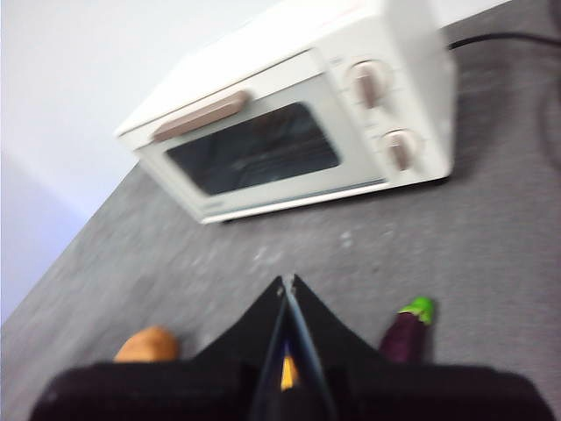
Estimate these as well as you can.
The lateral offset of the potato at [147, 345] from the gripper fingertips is 5.7 in left.
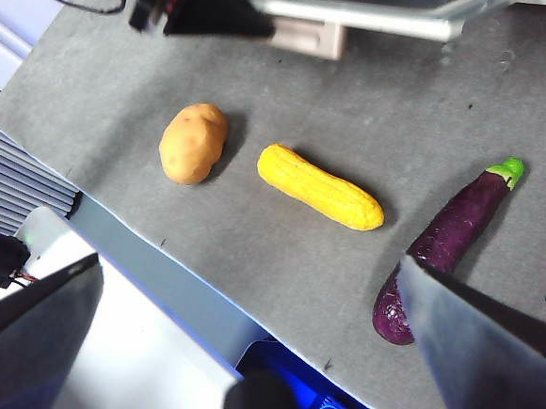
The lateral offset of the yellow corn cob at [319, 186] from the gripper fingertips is 2.3 in right.
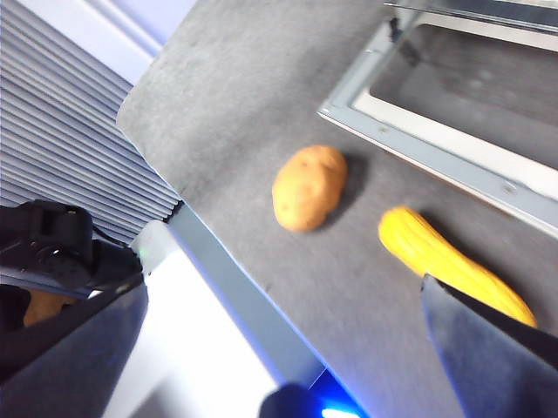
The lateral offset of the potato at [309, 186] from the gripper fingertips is 0.9 in right.
